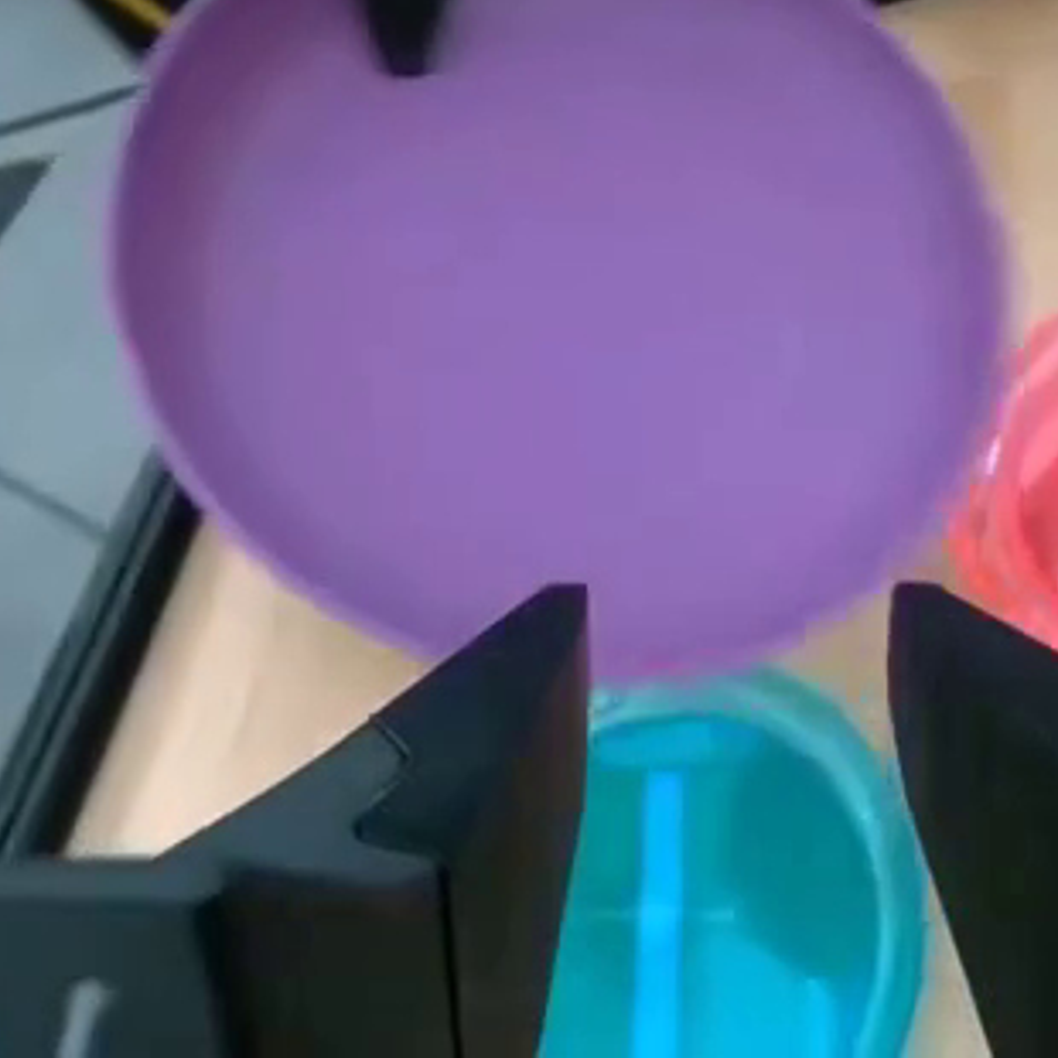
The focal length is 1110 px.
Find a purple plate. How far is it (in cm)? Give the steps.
Pixel: (561, 295)
Edge pixels: (119, 208), (1002, 344)
Size in pixels = √((1002 − 119)² + (344 − 208)²) = 893 px
Physical size ≈ 19.7 cm
Distance = focal length × physical size / size in pixels = 1110 × 19.7 / 893 = 24.5 cm
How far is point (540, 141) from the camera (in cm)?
26.4
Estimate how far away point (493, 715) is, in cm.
7.5
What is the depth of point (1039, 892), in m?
0.079
